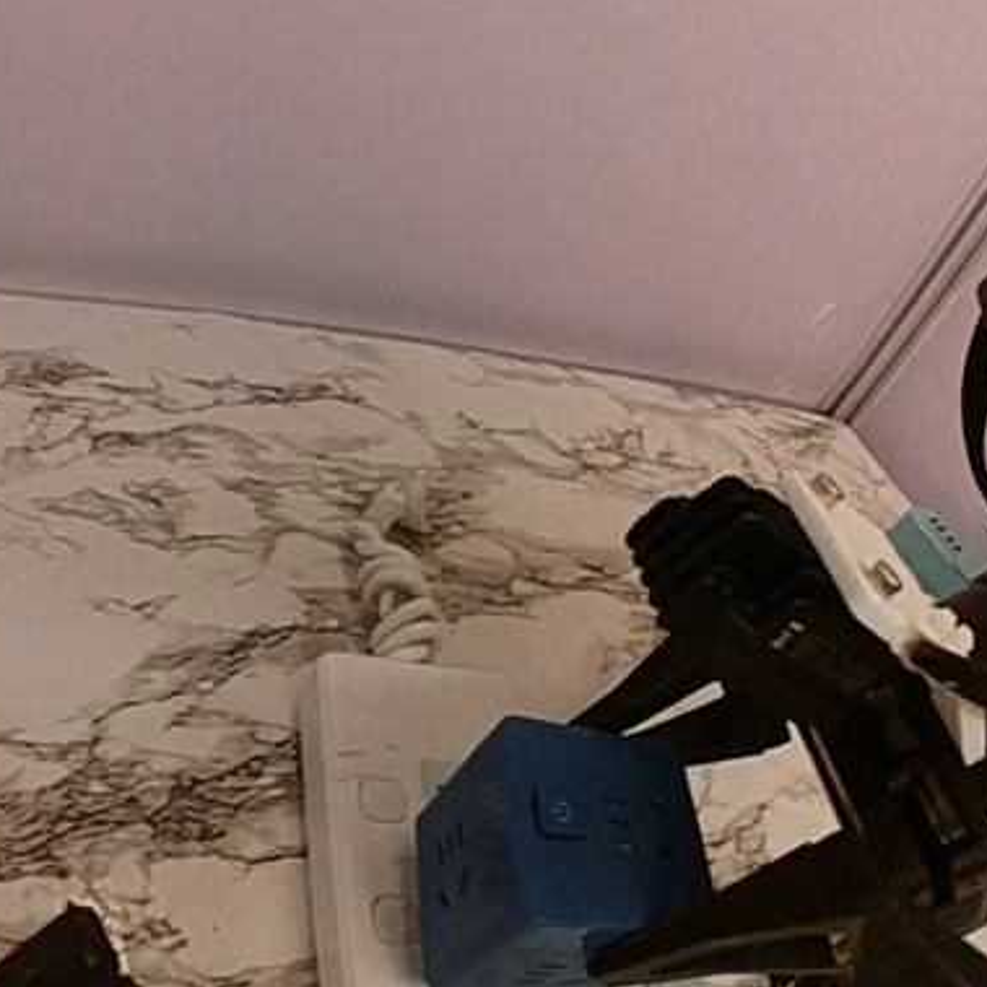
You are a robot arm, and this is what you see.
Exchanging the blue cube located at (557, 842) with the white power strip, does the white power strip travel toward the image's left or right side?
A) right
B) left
A

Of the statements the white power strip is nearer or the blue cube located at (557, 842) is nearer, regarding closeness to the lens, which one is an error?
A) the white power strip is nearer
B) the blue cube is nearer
A

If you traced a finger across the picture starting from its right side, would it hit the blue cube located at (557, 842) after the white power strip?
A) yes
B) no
B

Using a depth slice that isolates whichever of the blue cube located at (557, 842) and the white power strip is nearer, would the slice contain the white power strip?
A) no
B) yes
A

